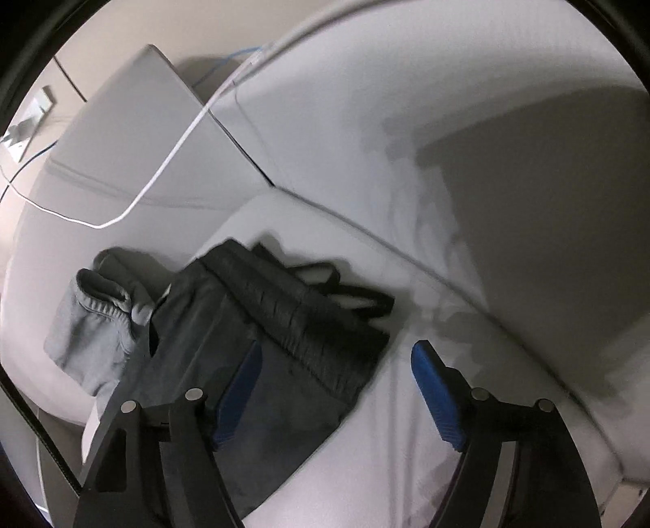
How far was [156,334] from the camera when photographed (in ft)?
0.842

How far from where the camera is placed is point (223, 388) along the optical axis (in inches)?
2.90

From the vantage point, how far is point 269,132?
20.9cm

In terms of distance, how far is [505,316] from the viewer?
13.7 centimetres

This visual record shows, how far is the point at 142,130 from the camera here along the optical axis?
11.48 inches

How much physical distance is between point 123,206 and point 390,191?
46.5 centimetres

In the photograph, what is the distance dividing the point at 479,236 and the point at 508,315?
6.7cm

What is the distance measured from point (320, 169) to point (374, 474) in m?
0.237

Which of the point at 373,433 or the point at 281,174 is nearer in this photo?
the point at 373,433

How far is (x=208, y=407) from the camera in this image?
0.211ft

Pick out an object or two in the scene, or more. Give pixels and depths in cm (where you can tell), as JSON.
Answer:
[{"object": "pale sofa seat", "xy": [406, 426], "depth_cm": 14.0}, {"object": "ribbed waistband", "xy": [300, 308]}, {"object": "white cable", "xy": [173, 151]}]

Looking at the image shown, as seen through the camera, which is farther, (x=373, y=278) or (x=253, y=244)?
(x=253, y=244)

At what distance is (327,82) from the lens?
96mm

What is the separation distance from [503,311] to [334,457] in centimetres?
15.2

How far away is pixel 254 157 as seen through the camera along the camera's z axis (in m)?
0.350

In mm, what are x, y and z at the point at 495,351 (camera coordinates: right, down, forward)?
(114, 52, 142)

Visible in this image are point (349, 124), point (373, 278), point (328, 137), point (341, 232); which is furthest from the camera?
point (341, 232)

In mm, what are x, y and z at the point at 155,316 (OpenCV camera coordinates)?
(-218, 49, 256)
